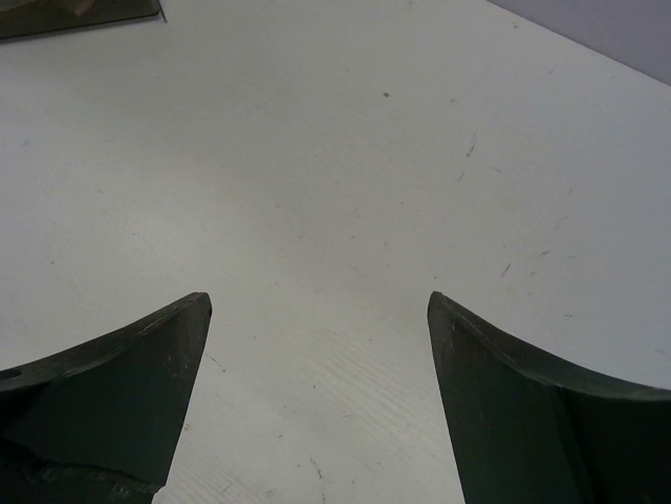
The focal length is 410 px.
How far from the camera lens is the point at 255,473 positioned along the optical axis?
0.296 metres

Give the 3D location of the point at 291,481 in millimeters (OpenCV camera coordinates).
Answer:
(-32, 161, 294)

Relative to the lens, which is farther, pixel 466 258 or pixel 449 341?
pixel 466 258

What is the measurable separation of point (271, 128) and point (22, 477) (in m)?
0.400

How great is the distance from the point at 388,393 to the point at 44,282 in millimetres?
306

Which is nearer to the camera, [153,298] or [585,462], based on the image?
[585,462]

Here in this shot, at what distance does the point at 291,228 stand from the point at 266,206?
1.33 inches

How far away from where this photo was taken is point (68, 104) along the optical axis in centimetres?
43.2

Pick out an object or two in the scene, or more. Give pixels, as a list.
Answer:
- dark strip (84, 11)

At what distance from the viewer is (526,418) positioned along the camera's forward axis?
0.246 feet

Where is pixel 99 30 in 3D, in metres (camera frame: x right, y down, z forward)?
(-0.279, -0.267, 0.478)

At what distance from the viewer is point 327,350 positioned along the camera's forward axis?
334mm

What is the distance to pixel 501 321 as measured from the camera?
0.348 m

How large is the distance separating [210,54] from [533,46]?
38.3 cm

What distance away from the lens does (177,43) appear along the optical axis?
474 millimetres

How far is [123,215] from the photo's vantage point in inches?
14.94

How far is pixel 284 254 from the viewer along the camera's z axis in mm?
368
